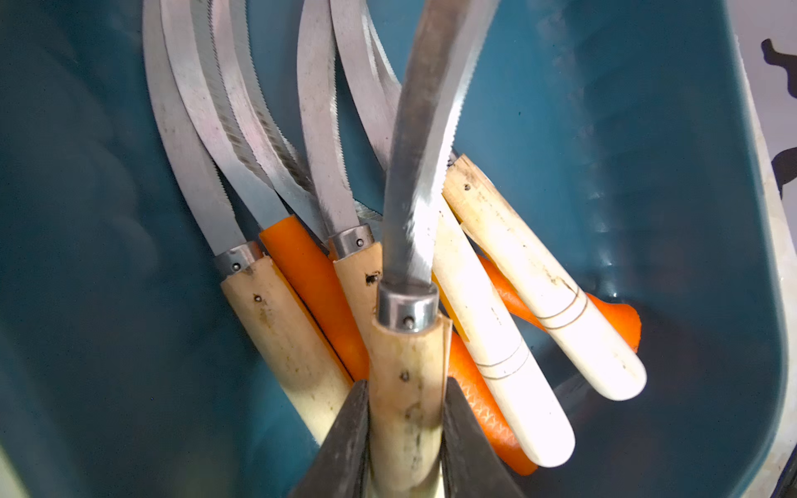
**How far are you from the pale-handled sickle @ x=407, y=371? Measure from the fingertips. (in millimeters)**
38

